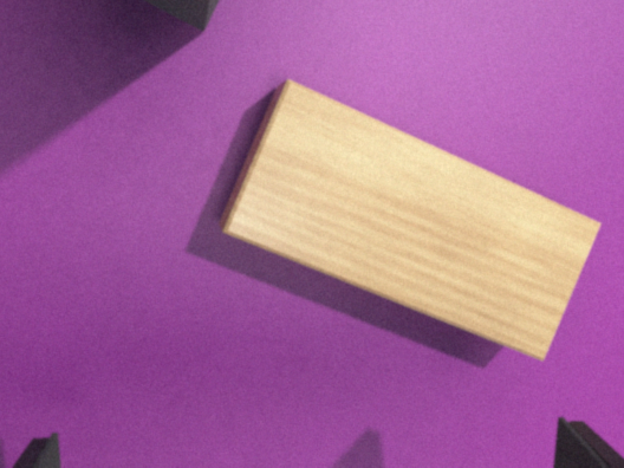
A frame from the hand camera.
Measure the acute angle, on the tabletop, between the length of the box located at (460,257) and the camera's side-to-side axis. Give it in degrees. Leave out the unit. 24
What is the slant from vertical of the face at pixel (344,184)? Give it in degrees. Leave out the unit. 90
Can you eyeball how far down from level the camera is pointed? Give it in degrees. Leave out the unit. 75
